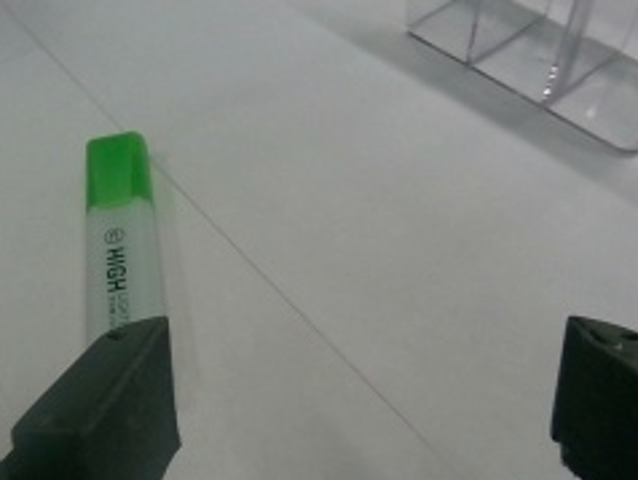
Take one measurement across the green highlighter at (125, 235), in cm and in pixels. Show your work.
True span ≈ 2.4 cm
Edges: (87, 235), (156, 235)
Span in the image = 156 - 87 = 69 px
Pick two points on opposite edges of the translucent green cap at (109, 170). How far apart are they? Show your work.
True span ≈ 2.3 cm
Edges: (88, 173), (149, 166)
Span in the image = √((149 - 88)² + (173 - 166)²) = 61 px
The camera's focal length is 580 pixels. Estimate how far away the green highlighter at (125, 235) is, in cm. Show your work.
Depth = focal length · true span / span in the image = 580 · 2.4 / 69 = 20.2 cm
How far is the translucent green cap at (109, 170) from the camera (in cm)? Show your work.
Depth = focal length · true span / span in the image = 580 · 2.3 / 61 = 21.9 cm
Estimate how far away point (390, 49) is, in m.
0.277
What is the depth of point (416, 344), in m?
0.188
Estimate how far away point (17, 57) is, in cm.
28.7
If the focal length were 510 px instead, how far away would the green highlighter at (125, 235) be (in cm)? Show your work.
Depth = focal length · true span / span in the image = 510 · 2.4 / 69 = 17.7 cm
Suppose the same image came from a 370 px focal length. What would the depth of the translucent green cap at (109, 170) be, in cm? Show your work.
Depth = focal length · true span / span in the image = 370 · 2.3 / 61 = 14.0 cm
